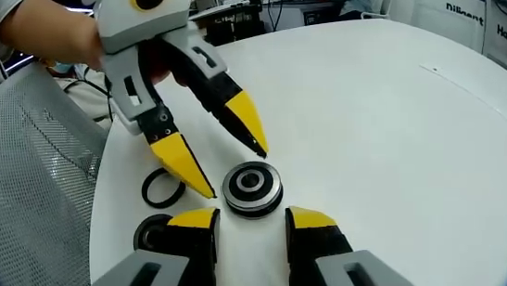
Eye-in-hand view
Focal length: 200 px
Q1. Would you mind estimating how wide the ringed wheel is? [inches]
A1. around 1.6 inches

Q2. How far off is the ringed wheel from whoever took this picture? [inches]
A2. around 4.9 inches

